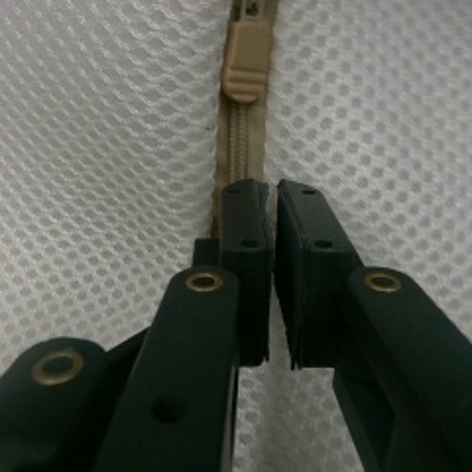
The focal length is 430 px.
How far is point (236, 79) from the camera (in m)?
0.115
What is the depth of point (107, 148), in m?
0.127
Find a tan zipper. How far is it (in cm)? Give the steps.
Position in the image: (240, 134)
Endpoints: (221, 116), (265, 119)
Apparent size = √((265 − 221)² + (119 − 116)²) = 44 px
Real size ≈ 1.2 cm
Distance = focal length × real size / apparent size = 430 × 1.2 / 44 = 11.7 cm
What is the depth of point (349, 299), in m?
0.069
